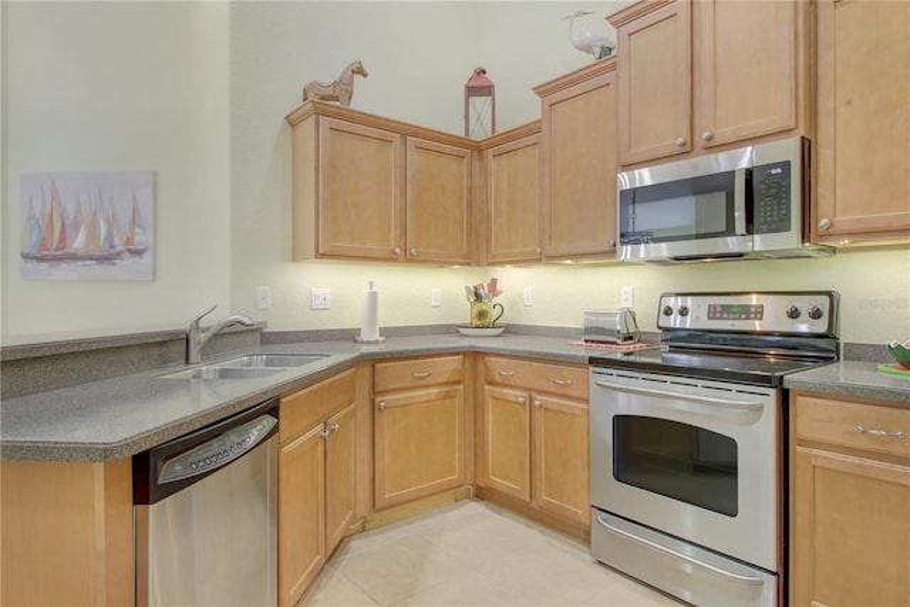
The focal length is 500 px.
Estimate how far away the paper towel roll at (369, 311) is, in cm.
278.3
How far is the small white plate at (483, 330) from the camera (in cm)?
309.8
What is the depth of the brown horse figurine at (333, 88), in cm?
270.6
